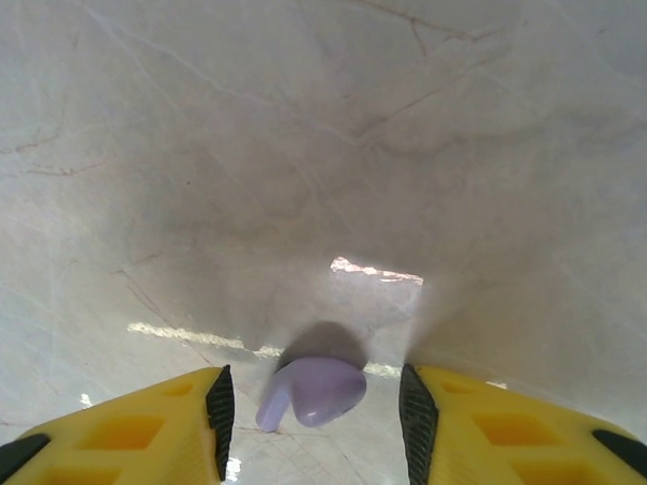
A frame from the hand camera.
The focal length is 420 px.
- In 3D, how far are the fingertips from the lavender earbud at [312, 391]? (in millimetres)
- 5 millimetres.
